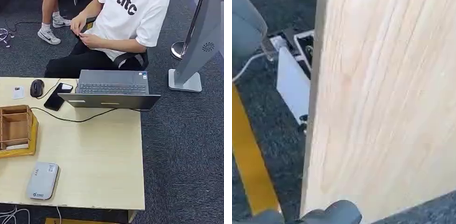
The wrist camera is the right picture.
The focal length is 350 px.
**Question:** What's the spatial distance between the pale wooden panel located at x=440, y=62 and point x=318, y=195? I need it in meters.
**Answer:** roughly 0.235 meters

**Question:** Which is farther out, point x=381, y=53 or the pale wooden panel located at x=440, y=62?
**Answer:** the pale wooden panel located at x=440, y=62

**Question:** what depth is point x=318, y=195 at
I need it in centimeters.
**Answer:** roughly 47.3 centimeters

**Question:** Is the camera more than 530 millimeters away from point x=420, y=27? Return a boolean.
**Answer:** false

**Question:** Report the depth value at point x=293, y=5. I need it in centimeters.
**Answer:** roughly 107.6 centimeters

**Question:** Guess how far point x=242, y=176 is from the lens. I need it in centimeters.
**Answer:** roughly 71.5 centimeters

